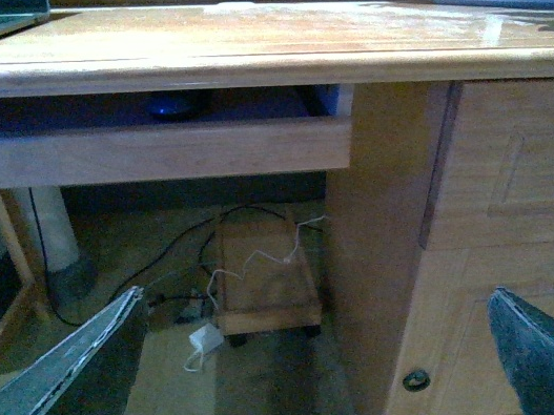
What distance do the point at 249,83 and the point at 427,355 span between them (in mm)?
448

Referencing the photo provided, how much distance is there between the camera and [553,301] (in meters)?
0.541

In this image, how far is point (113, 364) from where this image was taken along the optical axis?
83 mm

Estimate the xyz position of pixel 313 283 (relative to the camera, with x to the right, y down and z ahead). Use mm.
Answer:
(92, 189, 1046)

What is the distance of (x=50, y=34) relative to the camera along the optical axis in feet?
1.554

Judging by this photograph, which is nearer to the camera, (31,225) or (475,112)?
(475,112)

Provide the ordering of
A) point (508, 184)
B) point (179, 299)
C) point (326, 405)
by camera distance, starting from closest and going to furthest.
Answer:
point (508, 184), point (326, 405), point (179, 299)

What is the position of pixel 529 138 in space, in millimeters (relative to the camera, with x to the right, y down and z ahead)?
(251, -69, 412)

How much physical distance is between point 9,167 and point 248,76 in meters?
0.212

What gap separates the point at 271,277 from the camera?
1.087 m

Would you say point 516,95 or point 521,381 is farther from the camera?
point 516,95

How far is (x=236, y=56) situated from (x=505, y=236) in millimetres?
359

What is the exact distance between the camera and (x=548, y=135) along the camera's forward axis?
16.20 inches

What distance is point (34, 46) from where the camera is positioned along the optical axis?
40.5 centimetres

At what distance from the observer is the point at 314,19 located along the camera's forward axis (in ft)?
1.832

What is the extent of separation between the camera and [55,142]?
342mm

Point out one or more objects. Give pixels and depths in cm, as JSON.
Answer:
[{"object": "tray", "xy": [154, 153], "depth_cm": 35.7}]

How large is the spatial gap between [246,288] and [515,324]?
0.987 metres
